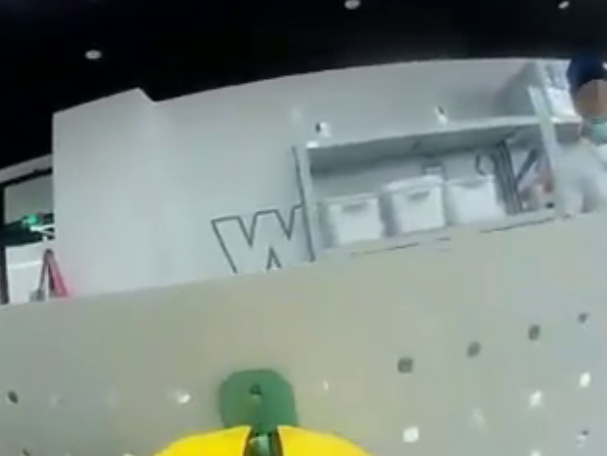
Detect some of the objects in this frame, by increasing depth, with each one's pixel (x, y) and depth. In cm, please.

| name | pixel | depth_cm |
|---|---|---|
| white storage bin | [414, 204] | 198.8 |
| white storage bin | [466, 198] | 200.6 |
| white storage bin | [351, 218] | 204.2 |

